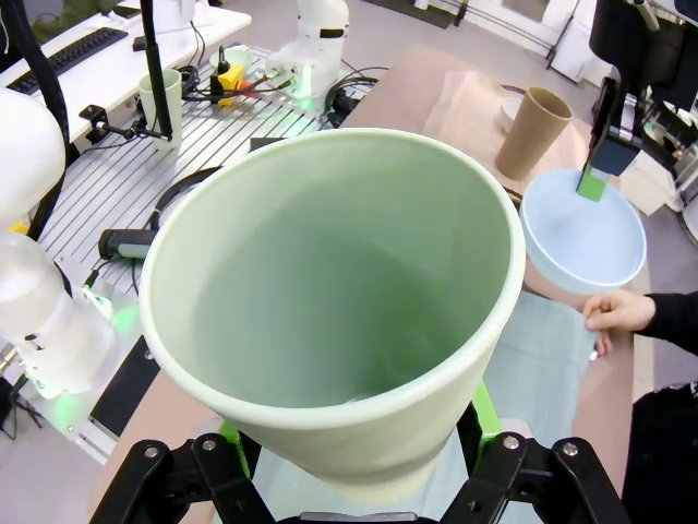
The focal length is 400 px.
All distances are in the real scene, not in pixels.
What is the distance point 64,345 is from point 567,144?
0.99 m

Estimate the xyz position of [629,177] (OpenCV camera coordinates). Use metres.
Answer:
(1.842, -0.628, 2.143)

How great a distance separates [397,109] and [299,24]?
33.3 cm

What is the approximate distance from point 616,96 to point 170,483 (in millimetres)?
309

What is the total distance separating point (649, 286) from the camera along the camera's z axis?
1.84 meters

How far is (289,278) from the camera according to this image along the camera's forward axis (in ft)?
0.45

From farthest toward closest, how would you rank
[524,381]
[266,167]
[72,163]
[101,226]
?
[72,163] → [101,226] → [524,381] → [266,167]

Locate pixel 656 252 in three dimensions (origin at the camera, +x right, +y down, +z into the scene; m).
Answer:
(1.952, -0.122, 2.034)

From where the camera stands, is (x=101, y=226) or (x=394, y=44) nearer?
(x=101, y=226)

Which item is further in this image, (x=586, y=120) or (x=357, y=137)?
(x=586, y=120)

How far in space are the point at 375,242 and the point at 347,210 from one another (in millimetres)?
16

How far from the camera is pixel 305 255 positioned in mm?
135

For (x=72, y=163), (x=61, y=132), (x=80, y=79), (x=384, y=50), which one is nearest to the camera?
(x=61, y=132)

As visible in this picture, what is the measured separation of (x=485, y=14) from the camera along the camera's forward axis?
3.31 m

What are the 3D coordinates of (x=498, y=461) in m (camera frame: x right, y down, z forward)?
(0.036, 0.047, 0.087)

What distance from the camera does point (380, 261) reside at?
13.9cm

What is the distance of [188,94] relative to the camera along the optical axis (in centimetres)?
81.2

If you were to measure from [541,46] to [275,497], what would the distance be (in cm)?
435.3

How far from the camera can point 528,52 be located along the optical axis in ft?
10.99

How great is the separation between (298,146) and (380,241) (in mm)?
43

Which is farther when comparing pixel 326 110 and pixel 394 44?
pixel 394 44

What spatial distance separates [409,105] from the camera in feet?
2.40

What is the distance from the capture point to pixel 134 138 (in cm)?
69.9
